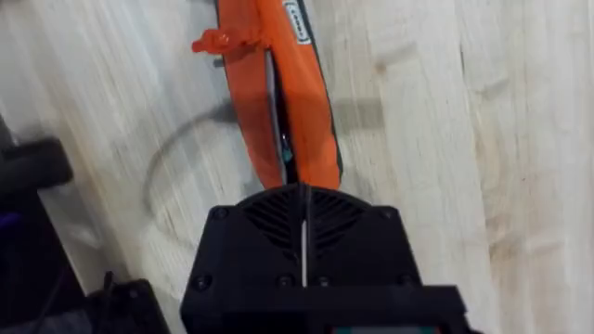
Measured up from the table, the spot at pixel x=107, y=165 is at zero centimetres.
